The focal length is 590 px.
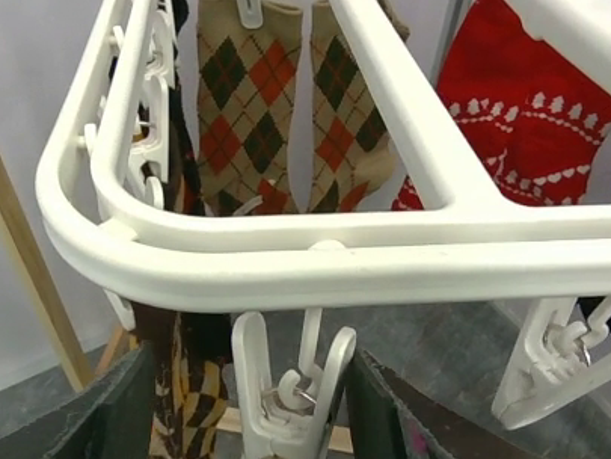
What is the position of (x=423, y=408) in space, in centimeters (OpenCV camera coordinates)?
(2.0, 3.1, 10.2)

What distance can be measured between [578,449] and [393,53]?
1.962 feet

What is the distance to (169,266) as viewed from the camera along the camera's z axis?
0.106m

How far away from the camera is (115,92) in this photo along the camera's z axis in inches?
6.58

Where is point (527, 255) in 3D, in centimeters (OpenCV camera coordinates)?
(4.1, 0.5, 11.3)

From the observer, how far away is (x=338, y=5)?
0.237 meters

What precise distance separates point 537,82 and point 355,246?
0.366 meters

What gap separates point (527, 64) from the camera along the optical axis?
0.434 metres

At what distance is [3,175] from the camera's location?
1.324 feet

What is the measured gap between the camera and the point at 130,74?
0.179 m

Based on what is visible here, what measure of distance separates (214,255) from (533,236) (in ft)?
0.202

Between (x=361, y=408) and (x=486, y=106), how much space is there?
15.94 inches

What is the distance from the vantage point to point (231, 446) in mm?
609

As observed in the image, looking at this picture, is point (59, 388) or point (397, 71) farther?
point (59, 388)

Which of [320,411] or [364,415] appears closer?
[364,415]

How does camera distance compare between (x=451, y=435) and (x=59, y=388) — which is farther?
(x=59, y=388)

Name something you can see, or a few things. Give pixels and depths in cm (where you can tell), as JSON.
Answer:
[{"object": "white hanger", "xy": [380, 255]}, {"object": "white clip", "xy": [290, 415], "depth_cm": 13.4}]

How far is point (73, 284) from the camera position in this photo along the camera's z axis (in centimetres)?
63.2
